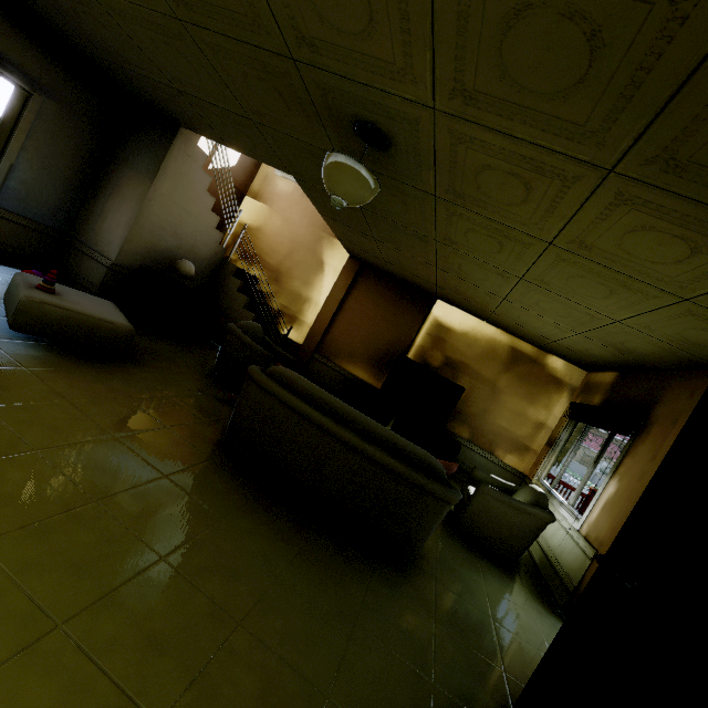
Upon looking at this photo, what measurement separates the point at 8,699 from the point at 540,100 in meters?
2.96

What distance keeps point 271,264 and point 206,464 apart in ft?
18.8

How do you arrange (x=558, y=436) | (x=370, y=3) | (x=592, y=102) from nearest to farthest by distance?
(x=592, y=102), (x=370, y=3), (x=558, y=436)

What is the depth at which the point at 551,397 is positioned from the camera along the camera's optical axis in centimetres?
630

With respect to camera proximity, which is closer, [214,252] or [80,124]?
[80,124]

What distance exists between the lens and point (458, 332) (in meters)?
6.74

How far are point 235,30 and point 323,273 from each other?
517cm

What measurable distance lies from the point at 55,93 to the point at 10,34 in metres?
0.59

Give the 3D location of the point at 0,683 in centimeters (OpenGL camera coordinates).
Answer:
(-108, -101, -108)

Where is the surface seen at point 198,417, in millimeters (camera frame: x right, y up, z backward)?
(-1519, -622, -3459)

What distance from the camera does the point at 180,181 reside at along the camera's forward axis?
5.29 m

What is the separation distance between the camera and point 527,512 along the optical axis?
382 centimetres

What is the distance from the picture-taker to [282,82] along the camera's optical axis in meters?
2.58

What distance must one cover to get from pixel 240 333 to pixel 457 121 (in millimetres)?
3607

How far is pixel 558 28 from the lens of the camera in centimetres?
131

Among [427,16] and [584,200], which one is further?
[584,200]

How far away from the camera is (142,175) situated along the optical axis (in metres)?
4.96

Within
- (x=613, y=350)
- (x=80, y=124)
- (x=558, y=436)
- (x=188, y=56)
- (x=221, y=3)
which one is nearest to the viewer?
(x=221, y=3)

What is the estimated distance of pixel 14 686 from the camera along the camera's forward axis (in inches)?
42.9

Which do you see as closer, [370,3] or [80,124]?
[370,3]

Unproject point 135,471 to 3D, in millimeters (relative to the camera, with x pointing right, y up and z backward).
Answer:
(-1403, -757, -2273)

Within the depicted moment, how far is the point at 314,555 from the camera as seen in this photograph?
2.40 m

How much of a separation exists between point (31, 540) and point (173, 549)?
0.60 m
